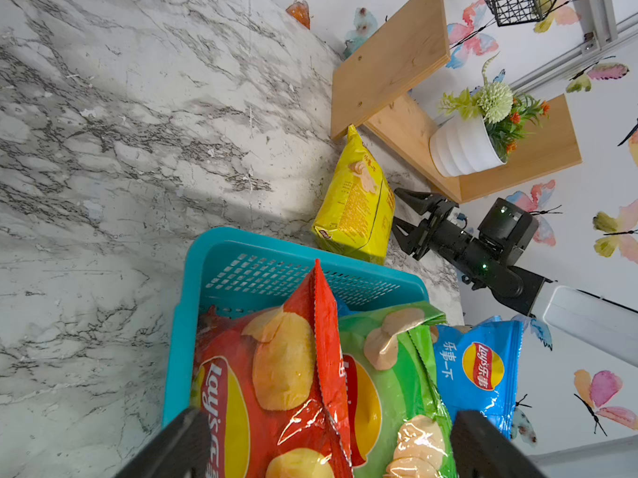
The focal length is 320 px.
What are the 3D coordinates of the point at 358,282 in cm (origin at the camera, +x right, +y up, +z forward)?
(5.2, -5.2, 39.7)

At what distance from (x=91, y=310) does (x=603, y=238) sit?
2.837 feet

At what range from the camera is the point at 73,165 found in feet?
0.960

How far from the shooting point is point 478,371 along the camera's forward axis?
11.42 inches

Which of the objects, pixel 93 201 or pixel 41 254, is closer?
pixel 41 254

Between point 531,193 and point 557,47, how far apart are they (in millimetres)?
309

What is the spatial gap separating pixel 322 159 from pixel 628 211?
625 mm

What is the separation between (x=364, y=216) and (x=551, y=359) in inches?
22.54

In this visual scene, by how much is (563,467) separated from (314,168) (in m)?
0.488

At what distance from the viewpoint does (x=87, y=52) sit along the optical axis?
1.056 feet

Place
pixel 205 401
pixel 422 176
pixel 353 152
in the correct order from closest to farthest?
1. pixel 205 401
2. pixel 353 152
3. pixel 422 176

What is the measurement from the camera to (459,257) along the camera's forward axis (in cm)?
49.2

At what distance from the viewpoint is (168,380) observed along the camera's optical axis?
181mm

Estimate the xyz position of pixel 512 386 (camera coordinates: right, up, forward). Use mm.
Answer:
(184, -132, 291)

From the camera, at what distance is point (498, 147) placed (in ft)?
1.939

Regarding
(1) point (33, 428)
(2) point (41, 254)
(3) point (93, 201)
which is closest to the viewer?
(1) point (33, 428)

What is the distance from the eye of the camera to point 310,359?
16.6 centimetres

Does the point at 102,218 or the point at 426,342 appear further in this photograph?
the point at 102,218

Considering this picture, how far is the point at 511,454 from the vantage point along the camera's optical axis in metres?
0.072

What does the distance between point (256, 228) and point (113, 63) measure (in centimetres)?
21.7

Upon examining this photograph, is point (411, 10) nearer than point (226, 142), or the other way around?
point (226, 142)

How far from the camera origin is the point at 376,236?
0.468 metres

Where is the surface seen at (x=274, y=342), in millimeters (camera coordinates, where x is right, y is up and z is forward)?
(-24, -53, 172)
